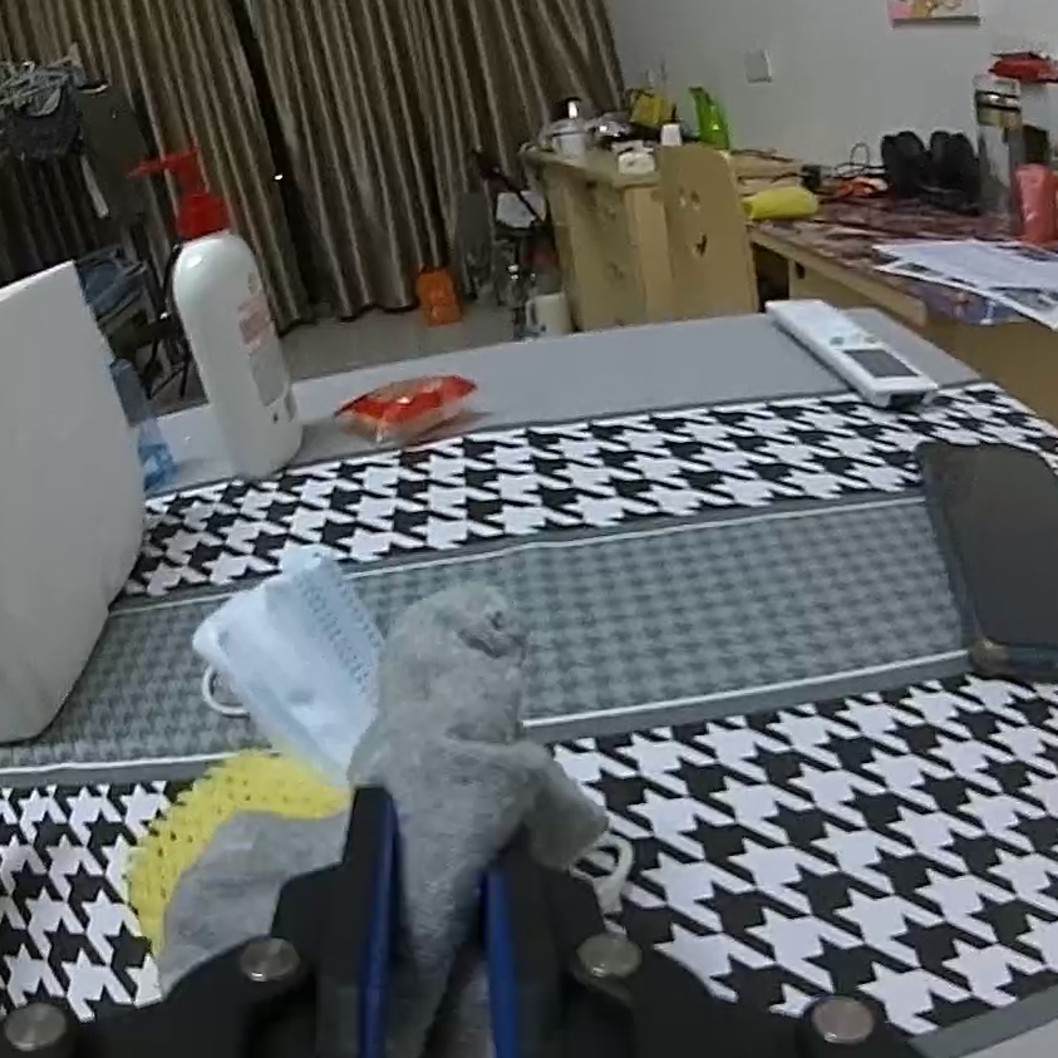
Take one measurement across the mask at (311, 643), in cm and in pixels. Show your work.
Real size ≈ 4.7 cm
Opposite edges: (258, 728), (349, 585)
Apparent size = √((349 - 258)² + (728 - 585)²) = 169 px
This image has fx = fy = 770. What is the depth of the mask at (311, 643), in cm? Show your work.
Distance from the camera = focal length · real size / apparent size = 770 · 4.7 / 169 = 21.4 cm
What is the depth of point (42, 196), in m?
3.225
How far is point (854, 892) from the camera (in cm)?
17.1
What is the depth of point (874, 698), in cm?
22.2
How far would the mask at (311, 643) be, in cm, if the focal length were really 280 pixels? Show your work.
Distance from the camera = focal length · real size / apparent size = 280 · 4.7 / 169 = 7.8 cm
